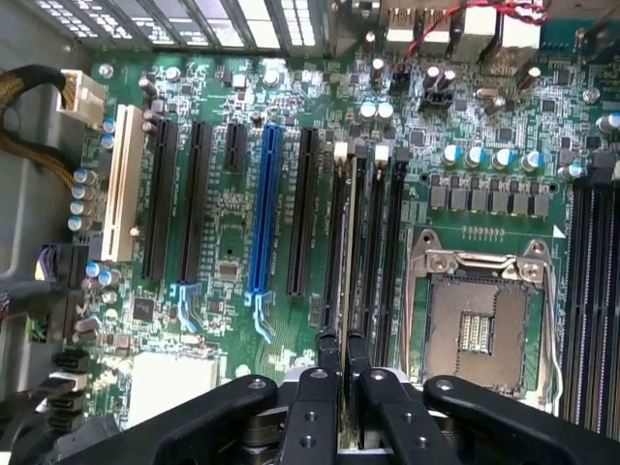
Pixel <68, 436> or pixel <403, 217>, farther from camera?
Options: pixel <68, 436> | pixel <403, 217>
pixel <403, 217>
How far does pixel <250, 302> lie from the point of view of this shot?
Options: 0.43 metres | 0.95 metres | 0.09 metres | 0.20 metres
0.20 metres
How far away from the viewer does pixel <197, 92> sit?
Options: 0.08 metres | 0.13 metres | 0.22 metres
0.22 metres
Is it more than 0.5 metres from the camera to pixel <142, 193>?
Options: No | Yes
No
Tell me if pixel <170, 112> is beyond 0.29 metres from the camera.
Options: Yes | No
No
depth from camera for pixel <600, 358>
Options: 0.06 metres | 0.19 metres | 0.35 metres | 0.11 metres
0.19 metres
